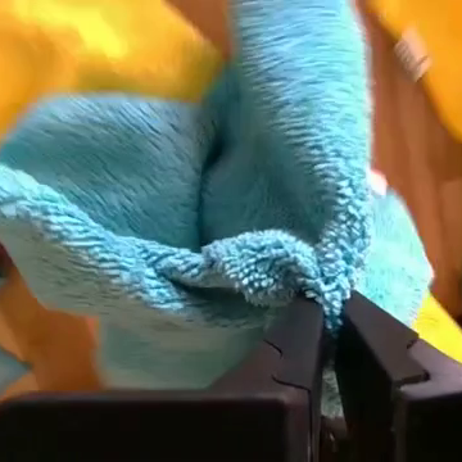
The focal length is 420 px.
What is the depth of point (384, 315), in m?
0.09
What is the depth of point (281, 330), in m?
0.08
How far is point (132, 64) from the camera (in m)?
0.17
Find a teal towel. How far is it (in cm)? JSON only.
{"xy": [176, 212], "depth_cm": 15.8}
